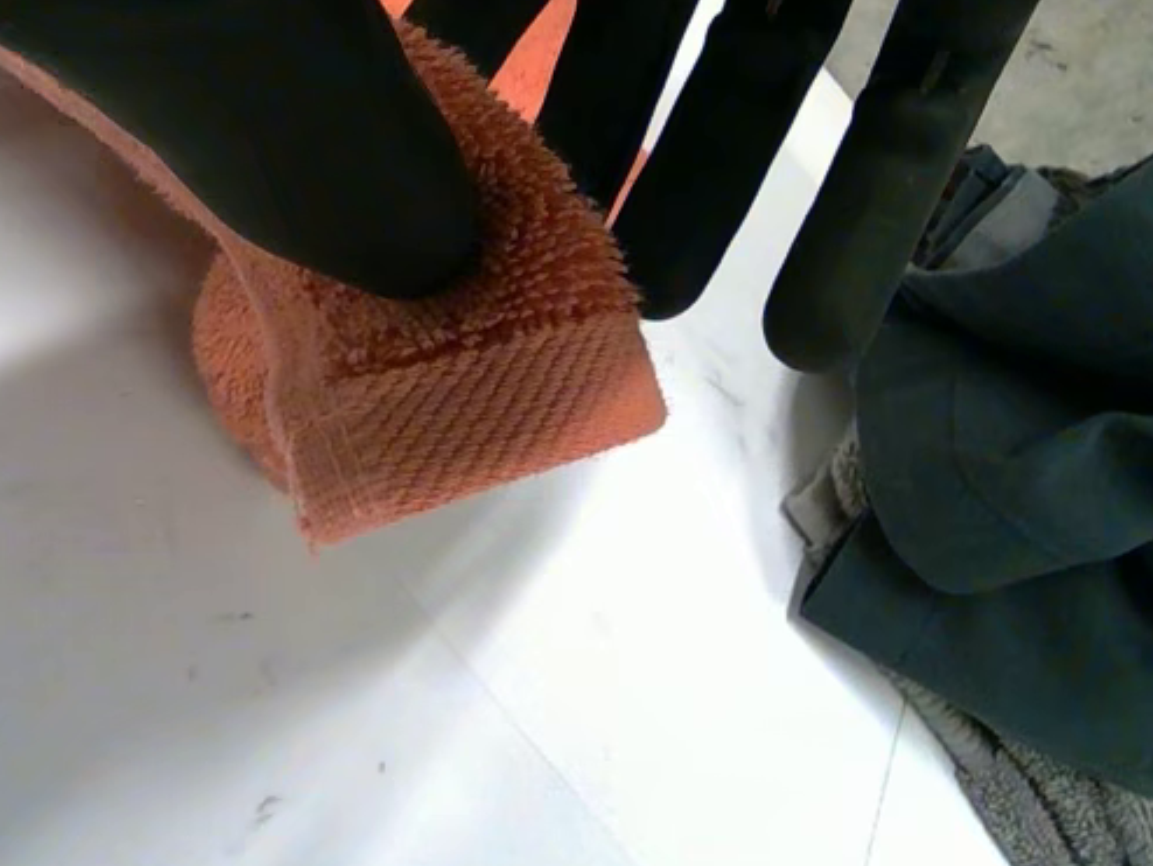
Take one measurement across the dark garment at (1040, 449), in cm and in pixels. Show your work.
Actual size ≈ 18.9 cm
Endpoints: (1040, 169), (1040, 752)
Size in the image = 752 - 169 = 583 px
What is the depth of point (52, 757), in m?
0.145
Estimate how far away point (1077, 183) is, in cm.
32.2
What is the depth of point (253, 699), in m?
0.170
